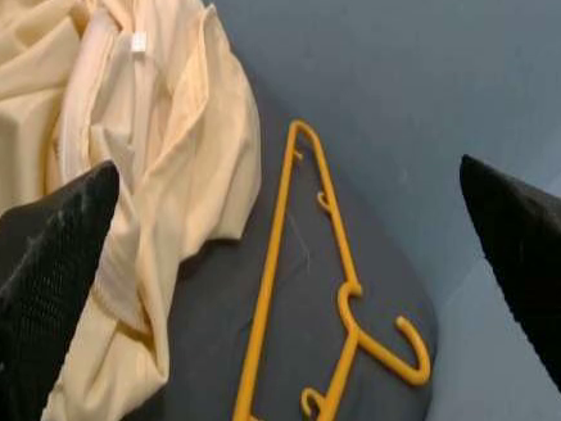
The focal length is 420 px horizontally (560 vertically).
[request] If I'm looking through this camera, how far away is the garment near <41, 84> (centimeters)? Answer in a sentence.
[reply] The garment near <41, 84> sits about 24.5 cm away.
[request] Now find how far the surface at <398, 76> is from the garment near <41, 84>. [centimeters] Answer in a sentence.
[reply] It comes to 46.2 cm.
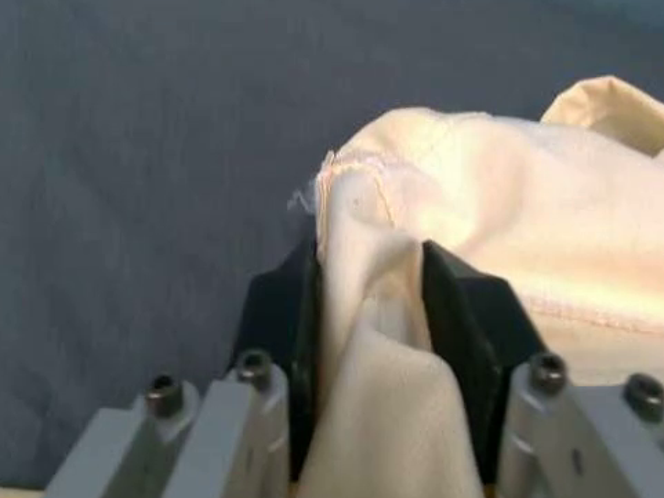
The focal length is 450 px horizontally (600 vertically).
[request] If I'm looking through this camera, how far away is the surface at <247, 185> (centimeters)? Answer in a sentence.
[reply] The surface at <247, 185> sits about 18.1 cm away.
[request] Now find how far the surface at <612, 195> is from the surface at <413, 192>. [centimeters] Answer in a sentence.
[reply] It comes to 8.0 cm.
